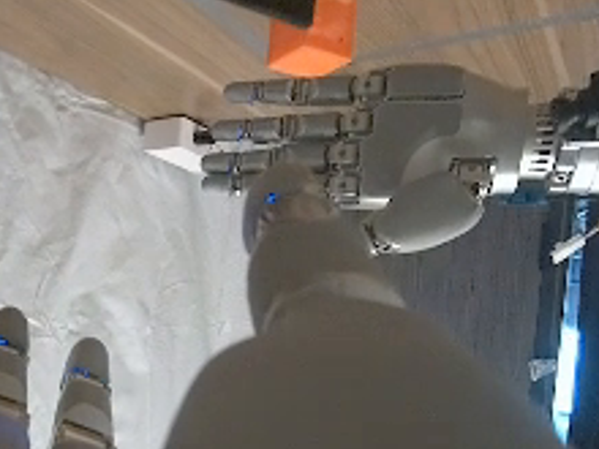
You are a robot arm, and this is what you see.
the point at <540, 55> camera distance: 76.3cm.
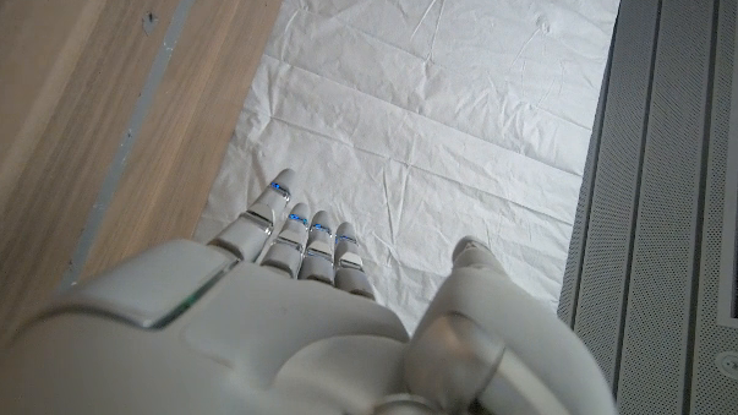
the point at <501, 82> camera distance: 67.4cm.
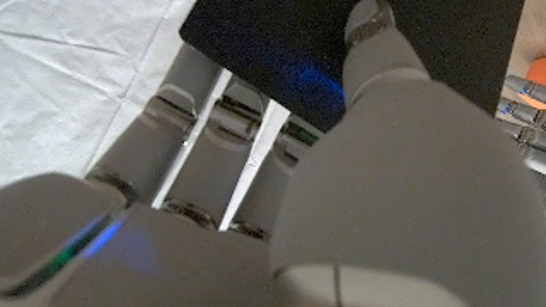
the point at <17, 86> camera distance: 49.2cm.
